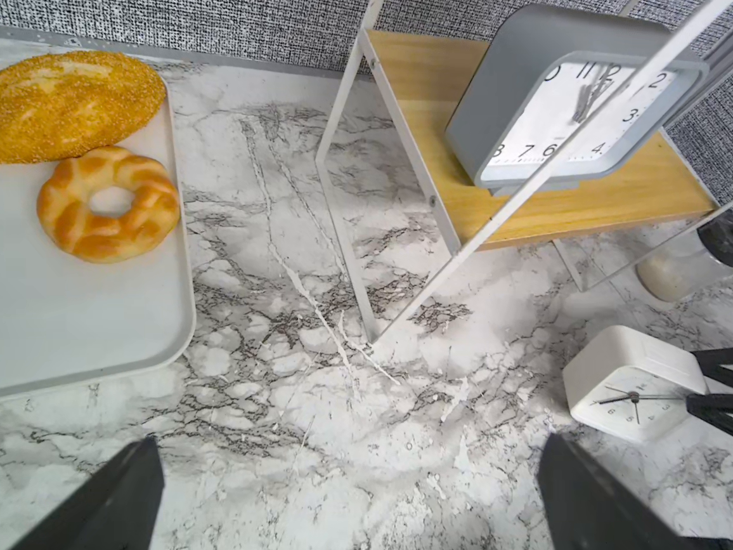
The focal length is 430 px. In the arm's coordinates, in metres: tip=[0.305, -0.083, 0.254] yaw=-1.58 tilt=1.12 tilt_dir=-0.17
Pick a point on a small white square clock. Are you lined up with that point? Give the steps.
Small white square clock: at (632, 377)
Spot straight below the gripper: (230, 519)
Error right in the picture ≈ 0.295 m
Error up in the picture ≈ 0.089 m
Picture right, in the arm's axes = (cos(yaw), sin(yaw)) = (cos(-1.58), sin(-1.58)) = (-0.009, -1.000)
Picture up, in the arm's axes = (-sin(yaw), cos(yaw)) = (1.000, -0.009)
Move = error right · picture right + error up · picture up = 0.295 · (-0.009, -1.000) + 0.089 · (1.000, -0.009) = (0.086, -0.296) m
Target = tip + move = (0.305, -0.083) + (0.086, -0.296) = (0.391, -0.379) m
Length of the move = √(0.086² + (-0.296)²) = 0.308 m
Lined up (within 0.02 m)? 0.308 ≥ 0.02, so no
